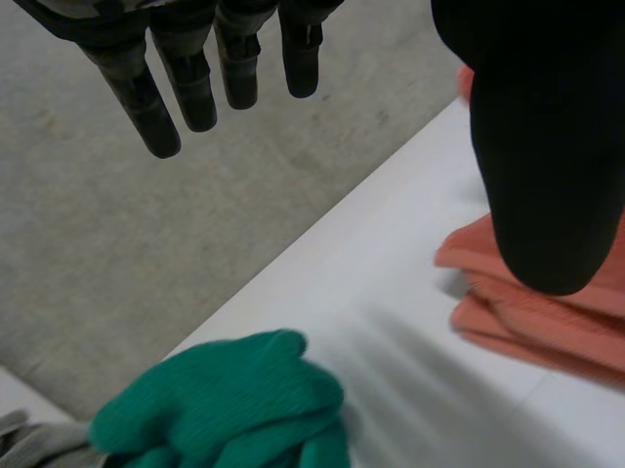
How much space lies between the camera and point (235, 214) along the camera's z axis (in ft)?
2.265

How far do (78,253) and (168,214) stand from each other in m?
0.155

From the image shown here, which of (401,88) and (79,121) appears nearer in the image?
(79,121)

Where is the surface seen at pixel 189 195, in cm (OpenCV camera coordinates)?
(-21.3, -7.2, 66.1)

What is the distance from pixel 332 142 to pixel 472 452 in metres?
0.592

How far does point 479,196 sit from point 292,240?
1.279 ft

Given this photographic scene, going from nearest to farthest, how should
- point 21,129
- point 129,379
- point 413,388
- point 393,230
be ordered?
point 413,388
point 393,230
point 21,129
point 129,379

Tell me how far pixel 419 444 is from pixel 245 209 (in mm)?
526

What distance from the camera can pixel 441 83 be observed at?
0.772m

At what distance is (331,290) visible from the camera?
1.520ft

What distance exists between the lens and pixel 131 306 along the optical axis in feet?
2.168

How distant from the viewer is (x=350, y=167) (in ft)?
2.432

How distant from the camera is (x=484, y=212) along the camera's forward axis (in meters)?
0.380

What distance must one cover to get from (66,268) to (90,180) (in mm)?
149

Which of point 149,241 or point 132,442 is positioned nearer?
point 132,442

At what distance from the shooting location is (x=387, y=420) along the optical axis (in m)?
0.264

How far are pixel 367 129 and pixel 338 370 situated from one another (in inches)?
20.75

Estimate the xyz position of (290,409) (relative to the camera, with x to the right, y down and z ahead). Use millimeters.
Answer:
(-15, 110, 244)

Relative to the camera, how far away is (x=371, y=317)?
1.197ft

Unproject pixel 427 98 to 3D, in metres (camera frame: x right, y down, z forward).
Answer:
(0.229, -0.279, 0.768)

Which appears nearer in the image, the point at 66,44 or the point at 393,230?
the point at 393,230

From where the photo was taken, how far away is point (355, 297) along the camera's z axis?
16.20 inches

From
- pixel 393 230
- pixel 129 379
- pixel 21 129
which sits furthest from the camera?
pixel 129 379
